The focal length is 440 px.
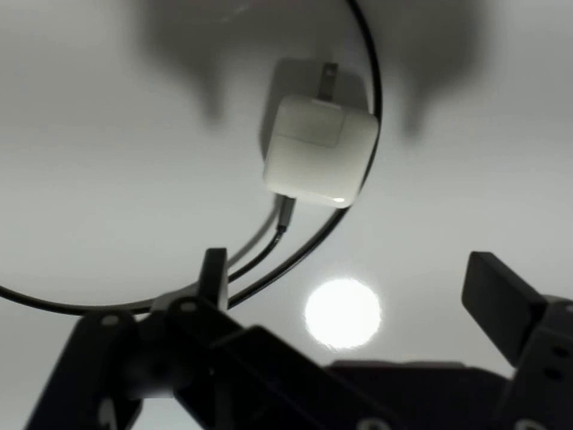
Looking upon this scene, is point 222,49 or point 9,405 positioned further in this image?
point 9,405

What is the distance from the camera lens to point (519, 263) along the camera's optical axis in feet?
0.808

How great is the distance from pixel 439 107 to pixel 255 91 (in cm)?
9.2

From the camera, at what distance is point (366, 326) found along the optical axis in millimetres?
261

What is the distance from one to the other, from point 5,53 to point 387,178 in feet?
0.673

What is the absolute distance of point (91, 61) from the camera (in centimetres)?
21.7

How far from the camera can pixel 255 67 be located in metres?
0.216

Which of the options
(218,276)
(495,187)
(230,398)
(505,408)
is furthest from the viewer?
(495,187)

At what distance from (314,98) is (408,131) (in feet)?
0.184

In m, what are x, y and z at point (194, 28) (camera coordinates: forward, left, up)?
(0.211, 0.044, 0.091)

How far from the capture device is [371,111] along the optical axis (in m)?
0.222

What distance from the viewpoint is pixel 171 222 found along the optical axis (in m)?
0.242

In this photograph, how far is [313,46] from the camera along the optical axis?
0.213m

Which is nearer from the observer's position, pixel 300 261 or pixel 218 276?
pixel 218 276

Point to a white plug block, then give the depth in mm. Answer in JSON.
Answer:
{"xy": [319, 154], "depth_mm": 198}

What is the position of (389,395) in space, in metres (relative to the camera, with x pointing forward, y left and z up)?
(0.087, -0.020, -0.036)

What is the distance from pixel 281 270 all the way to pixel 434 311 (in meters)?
0.092

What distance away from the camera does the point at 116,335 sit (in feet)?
0.327
